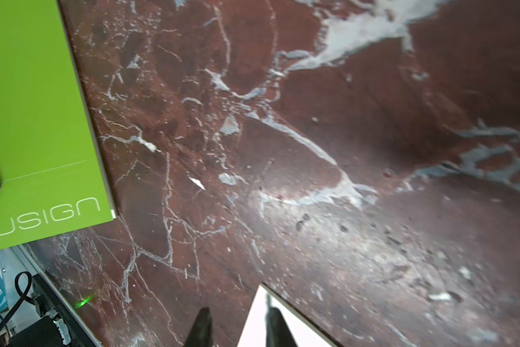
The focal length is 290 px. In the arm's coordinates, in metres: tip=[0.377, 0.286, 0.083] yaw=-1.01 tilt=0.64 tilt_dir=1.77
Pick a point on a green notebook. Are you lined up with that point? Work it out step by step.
Green notebook: pixel (2, 91)
Spot straight below the gripper: (316, 232)
Offset right in the picture: about -0.272 m
Offset up in the picture: about 0.061 m
Picture right, in the arm's axes = (cos(yaw), sin(yaw)) = (cos(-1.01), sin(-1.01)) = (0.532, -0.847)
Picture up, in the arm's axes = (-sin(yaw), cos(yaw)) = (0.847, 0.532)
Move = offset right * picture right + offset up * picture up = -0.272 * (0.532, -0.847) + 0.061 * (0.847, 0.532) = (-0.093, 0.263) m
New position = tip + move = (0.377, 0.286) + (-0.093, 0.263) = (0.284, 0.549) m
Distance to move = sqrt((-0.093)^2 + 0.263^2) = 0.279 m
Lined up (within 0.02 m)? 0.279 >= 0.02, so no
